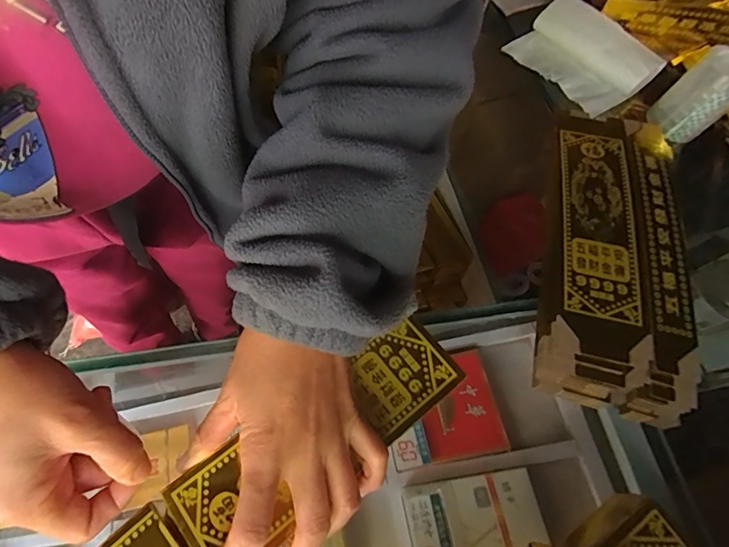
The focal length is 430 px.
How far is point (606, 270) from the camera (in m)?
0.331
